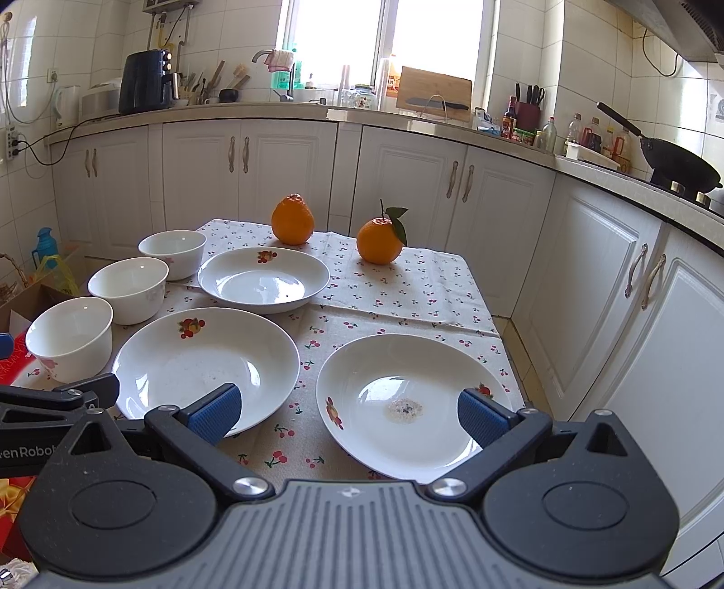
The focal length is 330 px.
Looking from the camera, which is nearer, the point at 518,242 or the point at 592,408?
the point at 592,408

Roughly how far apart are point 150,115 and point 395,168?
1035 millimetres

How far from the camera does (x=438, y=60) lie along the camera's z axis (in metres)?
1.346

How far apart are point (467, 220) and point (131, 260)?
1141 millimetres

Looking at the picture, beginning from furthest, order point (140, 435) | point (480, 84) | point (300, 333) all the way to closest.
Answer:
point (480, 84) > point (300, 333) > point (140, 435)

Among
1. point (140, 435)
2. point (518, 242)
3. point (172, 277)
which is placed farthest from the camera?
point (518, 242)

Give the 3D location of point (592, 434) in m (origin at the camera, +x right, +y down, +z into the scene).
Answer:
(0.064, 0.033, 0.068)

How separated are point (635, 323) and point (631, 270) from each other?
0.432 ft

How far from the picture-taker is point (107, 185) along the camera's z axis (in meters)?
1.242

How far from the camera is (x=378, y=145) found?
110.3 centimetres

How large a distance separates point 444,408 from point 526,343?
1087 millimetres

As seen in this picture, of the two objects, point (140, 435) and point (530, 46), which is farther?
point (530, 46)

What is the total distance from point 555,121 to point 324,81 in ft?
3.742

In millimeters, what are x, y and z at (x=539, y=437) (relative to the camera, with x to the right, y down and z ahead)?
(49, 33, 74)

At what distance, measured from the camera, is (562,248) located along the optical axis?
1010 millimetres

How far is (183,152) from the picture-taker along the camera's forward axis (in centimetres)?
115.7

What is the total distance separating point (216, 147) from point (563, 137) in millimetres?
1477

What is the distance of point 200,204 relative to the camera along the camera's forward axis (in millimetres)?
1274

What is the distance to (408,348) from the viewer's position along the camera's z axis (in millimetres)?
358

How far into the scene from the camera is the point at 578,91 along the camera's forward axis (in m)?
1.024

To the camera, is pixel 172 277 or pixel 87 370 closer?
pixel 87 370

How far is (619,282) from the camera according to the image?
26.61 inches

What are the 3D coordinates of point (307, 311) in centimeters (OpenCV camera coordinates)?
(-5.6, 0.0, 44.0)
